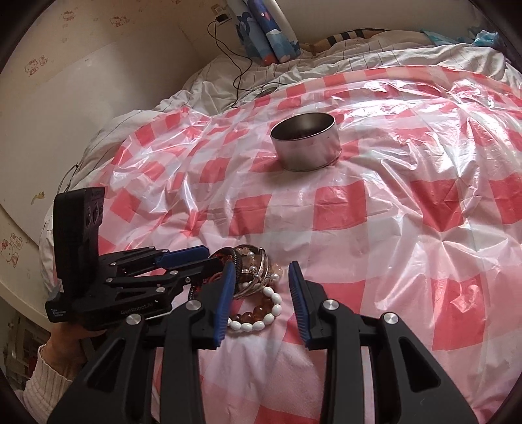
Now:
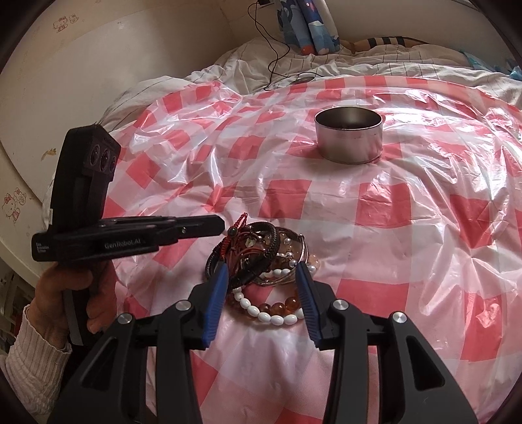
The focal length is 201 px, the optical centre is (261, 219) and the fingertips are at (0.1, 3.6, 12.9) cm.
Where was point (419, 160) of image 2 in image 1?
[376, 153]
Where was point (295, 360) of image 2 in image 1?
[264, 362]
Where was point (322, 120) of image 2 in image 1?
[277, 134]
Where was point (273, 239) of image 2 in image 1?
[234, 260]
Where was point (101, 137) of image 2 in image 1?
[90, 196]
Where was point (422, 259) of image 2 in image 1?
[379, 254]
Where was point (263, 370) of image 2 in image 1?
[240, 372]
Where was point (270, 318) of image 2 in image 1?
[241, 326]
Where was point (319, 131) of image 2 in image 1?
[276, 144]
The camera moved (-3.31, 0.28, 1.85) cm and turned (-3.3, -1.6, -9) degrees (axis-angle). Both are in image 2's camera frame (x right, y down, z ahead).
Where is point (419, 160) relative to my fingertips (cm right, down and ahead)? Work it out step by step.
Match in image 1: (376, 153)
Lens distortion: too large to triangulate
Depth ≈ 17.8 cm
Right of the camera ≈ 18.9 cm
Down from the camera ≈ -7.1 cm
From the fingertips = (right, down, depth) − fingertips = (18.9, -7.1, 17.8) − (0.1, 3.6, 12.9) = (18.8, -10.7, 4.9) cm
Would closing now pinch that exact spot? no
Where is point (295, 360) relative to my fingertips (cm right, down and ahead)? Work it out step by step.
Match in image 1: (264, 362)
Lens distortion: too large to triangulate
Depth ≈ 11.1 cm
Right of the camera ≈ 2.3 cm
Down from the camera ≈ 9.6 cm
From the fingertips = (right, down, depth) − fingertips = (2.3, 9.6, 11.1) − (0.1, 3.6, 12.9) = (2.2, 6.0, -1.8) cm
Would closing now pinch that exact spot? no
